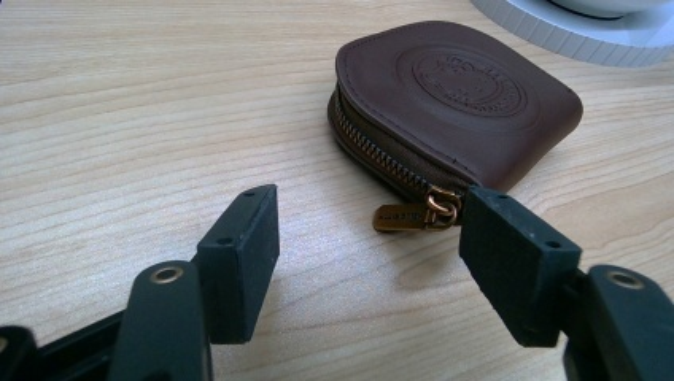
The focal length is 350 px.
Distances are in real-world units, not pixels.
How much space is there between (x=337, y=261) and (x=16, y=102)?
0.486ft

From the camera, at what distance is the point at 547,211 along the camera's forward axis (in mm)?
150

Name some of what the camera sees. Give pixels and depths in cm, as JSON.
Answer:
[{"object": "pouch", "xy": [464, 99], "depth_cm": 13.8}]

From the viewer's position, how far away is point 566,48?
227 millimetres

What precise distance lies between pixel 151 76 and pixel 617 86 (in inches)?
10.74

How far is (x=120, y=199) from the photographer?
124mm

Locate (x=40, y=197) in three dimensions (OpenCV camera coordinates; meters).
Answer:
(-0.104, 0.002, 0.120)

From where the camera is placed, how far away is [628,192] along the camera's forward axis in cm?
16.4

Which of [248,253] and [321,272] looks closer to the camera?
[248,253]

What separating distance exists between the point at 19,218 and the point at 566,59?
0.300 meters

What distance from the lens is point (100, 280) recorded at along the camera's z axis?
10.7 centimetres

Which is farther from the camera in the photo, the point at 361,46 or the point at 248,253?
the point at 361,46

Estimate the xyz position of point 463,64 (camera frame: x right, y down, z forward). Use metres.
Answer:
(0.057, -0.057, 0.156)

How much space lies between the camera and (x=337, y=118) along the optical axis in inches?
5.56

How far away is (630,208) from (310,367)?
16.0cm

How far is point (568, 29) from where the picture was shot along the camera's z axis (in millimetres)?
222

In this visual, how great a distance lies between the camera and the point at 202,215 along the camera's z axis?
0.411 ft

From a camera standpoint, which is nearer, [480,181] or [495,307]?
[495,307]
